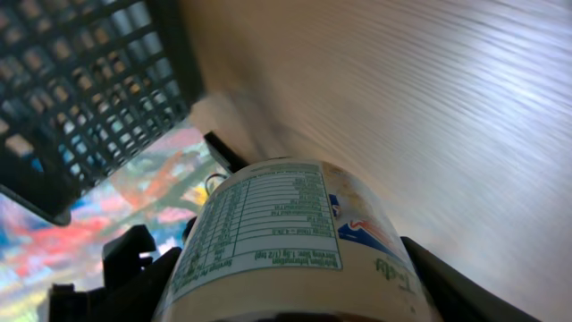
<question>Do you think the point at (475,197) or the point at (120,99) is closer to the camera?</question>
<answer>The point at (475,197) is the nearer one.</answer>
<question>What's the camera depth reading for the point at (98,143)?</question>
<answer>It's about 37.1 centimeters away.</answer>
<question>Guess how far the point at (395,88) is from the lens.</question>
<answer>It's 17.2 centimeters away.</answer>
